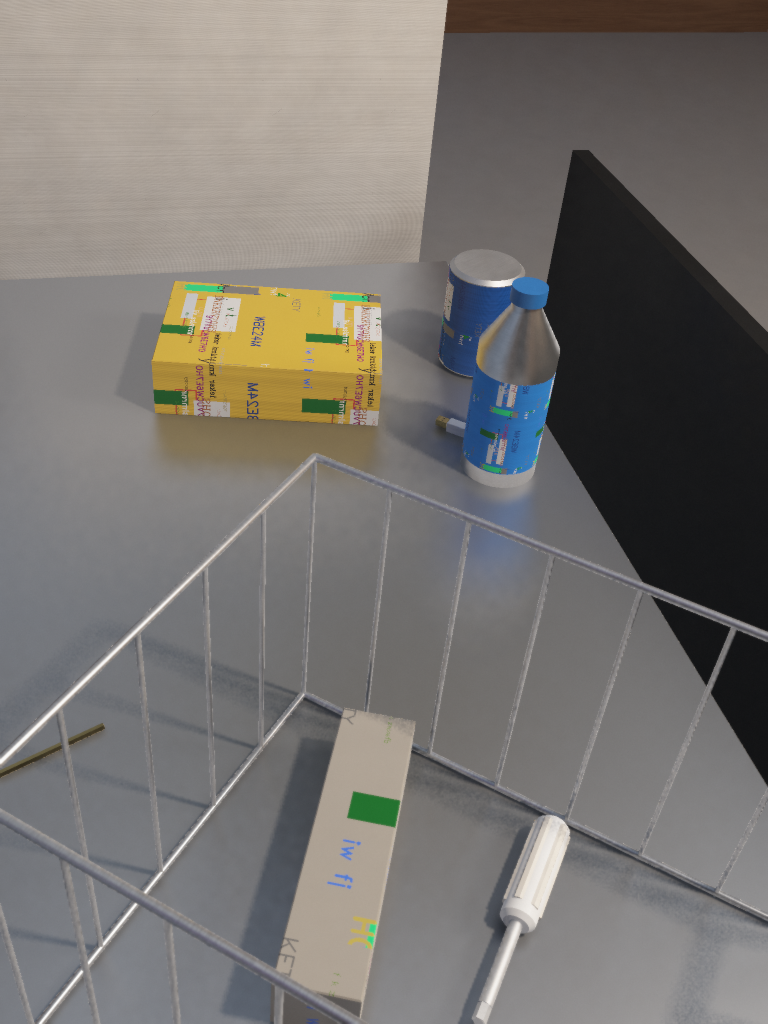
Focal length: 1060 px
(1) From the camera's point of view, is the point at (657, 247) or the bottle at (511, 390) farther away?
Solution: The point at (657, 247)
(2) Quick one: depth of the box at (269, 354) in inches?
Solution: 38.4 inches
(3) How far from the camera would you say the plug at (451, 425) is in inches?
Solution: 39.3 inches
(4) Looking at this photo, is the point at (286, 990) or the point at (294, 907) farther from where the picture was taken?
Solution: The point at (294, 907)
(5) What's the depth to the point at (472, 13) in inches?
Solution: 160.9 inches
